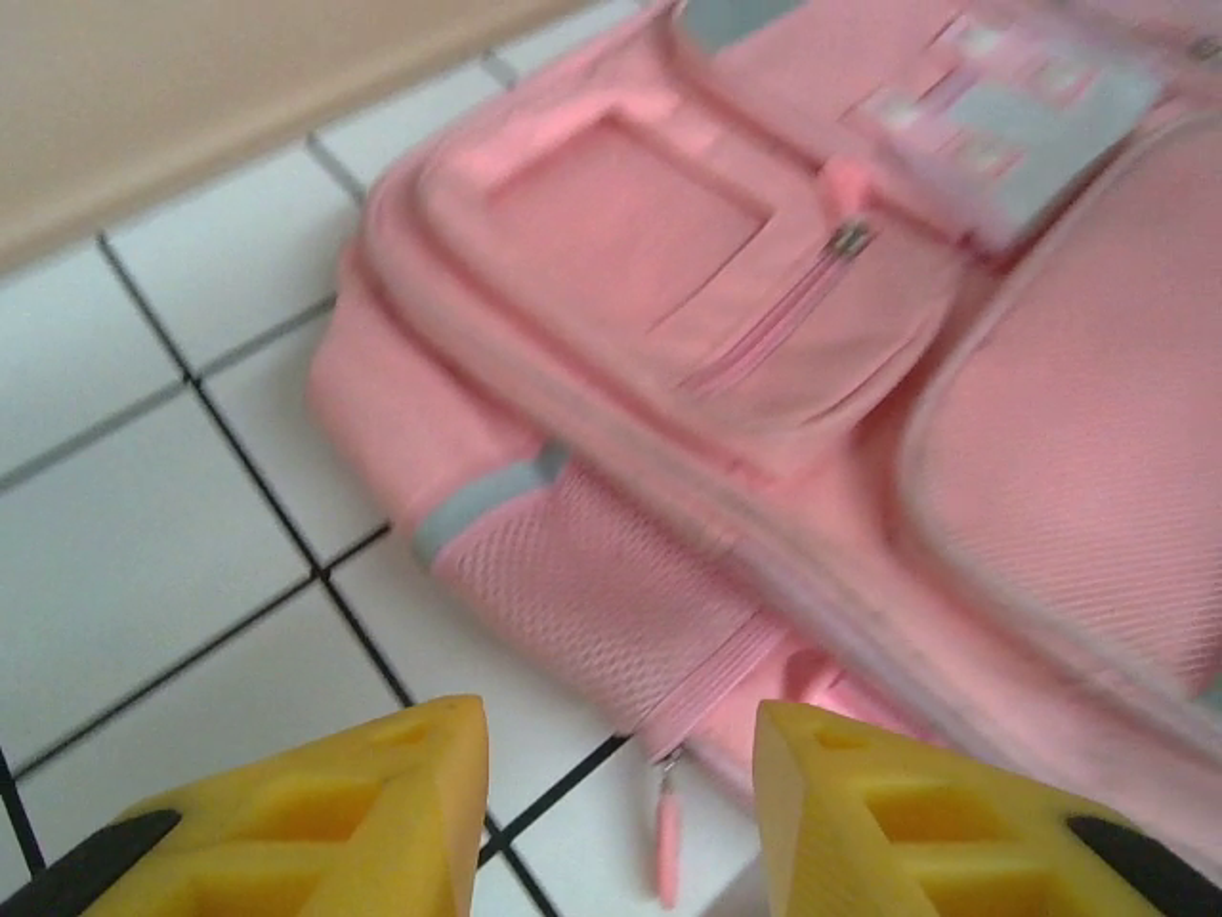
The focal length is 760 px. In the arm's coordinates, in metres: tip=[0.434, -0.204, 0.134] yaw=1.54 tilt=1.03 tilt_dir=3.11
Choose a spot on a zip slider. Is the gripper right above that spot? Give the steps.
Zip slider: at (669, 826)
Going straight down, the gripper lands at: (618, 845)
Error right in the image ≈ 0.013 m
Error up in the image ≈ 0.003 m
Image right, in the arm's axes = (cos(yaw), sin(yaw)) = (cos(1.54), sin(1.54)) = (0.031, 1.000)
Image up, in the arm's axes = (-sin(yaw), cos(yaw)) = (-1.000, 0.031)
Move = error right * image right + error up * image up = 0.013 * (0.031, 1.000) + 0.003 * (-1.000, 0.031) = (-0.003, 0.013) m
New position = tip + move = (0.434, -0.204) + (-0.003, 0.013) = (0.431, -0.191) m
Length of the move = sqrt((-0.003)^2 + 0.013^2) = 0.013 m
Lined up (within 0.02 m)? 0.013 < 0.02, so yes
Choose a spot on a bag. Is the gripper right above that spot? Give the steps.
Bag: at (787, 430)
Going straight down, the gripper lands at: (618, 845)
Error right in the image ≈ 0.044 m
Error up in the image ≈ 0.091 m
Image right, in the arm's axes = (cos(yaw), sin(yaw)) = (cos(1.54), sin(1.54)) = (0.031, 1.000)
Image up, in the arm's axes = (-sin(yaw), cos(yaw)) = (-1.000, 0.031)
Move = error right * image right + error up * image up = 0.044 * (0.031, 1.000) + 0.091 * (-1.000, 0.031) = (-0.090, 0.047) m
New position = tip + move = (0.434, -0.204) + (-0.090, 0.047) = (0.344, -0.157) m
Length of the move = sqrt((-0.090)^2 + 0.047^2) = 0.102 m
Lined up (within 0.02 m)? 0.102 >= 0.02, so no
